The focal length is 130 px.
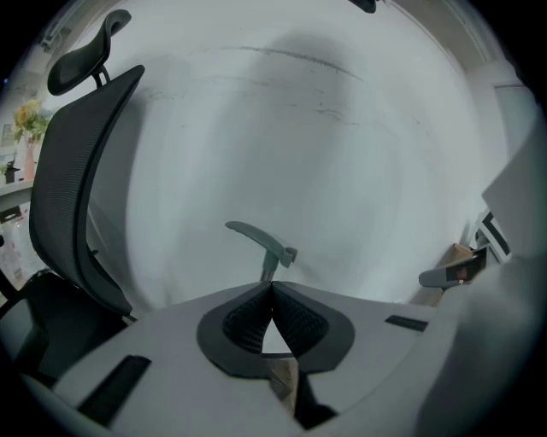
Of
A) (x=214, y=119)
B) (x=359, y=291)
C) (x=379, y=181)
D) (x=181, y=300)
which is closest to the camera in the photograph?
(x=214, y=119)

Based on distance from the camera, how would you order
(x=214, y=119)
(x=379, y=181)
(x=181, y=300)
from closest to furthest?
(x=214, y=119) < (x=379, y=181) < (x=181, y=300)

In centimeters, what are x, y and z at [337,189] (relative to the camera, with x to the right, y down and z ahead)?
(12.8, -5.8, 23.9)

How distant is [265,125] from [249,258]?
0.261 meters

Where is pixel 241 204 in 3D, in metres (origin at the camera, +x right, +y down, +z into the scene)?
(-0.060, -0.027, 0.235)

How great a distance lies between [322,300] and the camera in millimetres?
71

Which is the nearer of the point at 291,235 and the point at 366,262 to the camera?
the point at 291,235

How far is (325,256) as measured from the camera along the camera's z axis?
27.9cm

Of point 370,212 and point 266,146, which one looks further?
point 370,212

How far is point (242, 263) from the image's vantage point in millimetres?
267

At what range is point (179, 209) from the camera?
0.228 m

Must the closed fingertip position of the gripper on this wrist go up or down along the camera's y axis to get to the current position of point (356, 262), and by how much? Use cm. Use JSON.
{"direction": "down", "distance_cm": 6.2}

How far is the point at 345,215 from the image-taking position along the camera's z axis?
0.838 feet

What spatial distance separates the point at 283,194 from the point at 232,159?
113mm

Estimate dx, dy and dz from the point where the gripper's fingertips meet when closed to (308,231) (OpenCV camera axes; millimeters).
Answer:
(65, -26, 149)

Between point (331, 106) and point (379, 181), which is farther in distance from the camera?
point (379, 181)

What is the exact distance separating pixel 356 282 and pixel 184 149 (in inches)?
21.01

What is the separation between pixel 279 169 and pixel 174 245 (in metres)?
0.280

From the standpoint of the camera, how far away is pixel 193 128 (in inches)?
7.42

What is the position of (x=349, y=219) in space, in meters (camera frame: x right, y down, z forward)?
(0.166, 0.003, 0.259)

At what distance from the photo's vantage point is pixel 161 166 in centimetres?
20.2

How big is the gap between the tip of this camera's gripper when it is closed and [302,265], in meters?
0.188

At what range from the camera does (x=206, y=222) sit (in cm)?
23.9

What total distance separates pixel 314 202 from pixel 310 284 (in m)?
0.207

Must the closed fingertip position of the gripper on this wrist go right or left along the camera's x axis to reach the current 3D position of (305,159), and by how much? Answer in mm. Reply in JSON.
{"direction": "right", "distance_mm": 51}

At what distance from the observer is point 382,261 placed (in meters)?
0.304

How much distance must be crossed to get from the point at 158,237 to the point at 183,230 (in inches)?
3.13
